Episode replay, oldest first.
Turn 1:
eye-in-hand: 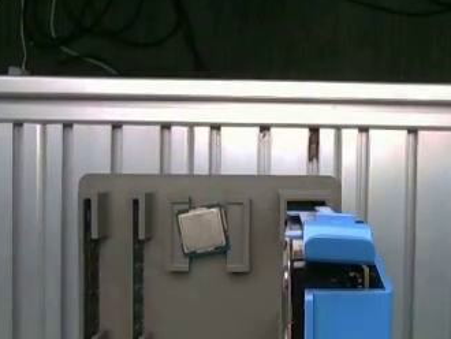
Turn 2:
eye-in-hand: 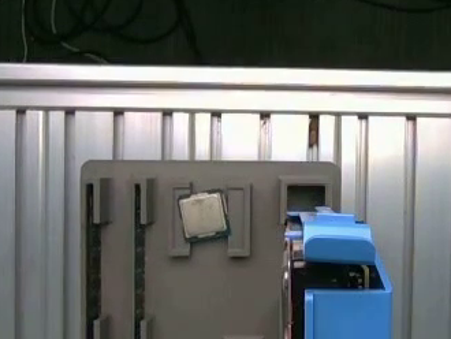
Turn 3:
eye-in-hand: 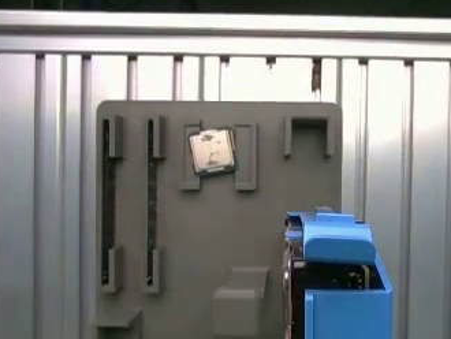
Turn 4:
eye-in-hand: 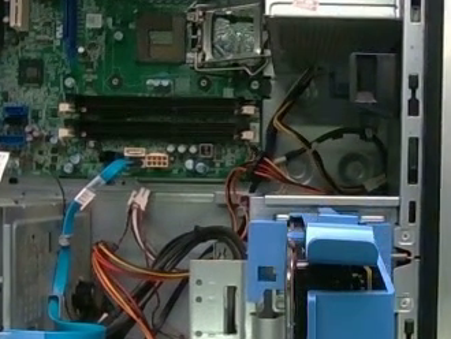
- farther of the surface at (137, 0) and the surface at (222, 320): The surface at (137, 0).
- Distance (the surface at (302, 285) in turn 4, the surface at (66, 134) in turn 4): 367 mm.
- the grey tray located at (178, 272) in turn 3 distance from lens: 468 mm.
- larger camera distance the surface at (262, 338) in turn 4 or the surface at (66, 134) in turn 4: The surface at (66, 134) in turn 4.
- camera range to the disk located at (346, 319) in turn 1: 113 mm.
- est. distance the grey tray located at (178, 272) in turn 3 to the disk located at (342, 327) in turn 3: 364 mm.
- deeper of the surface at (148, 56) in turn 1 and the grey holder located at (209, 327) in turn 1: The surface at (148, 56) in turn 1.
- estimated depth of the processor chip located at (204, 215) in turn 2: 429 mm.
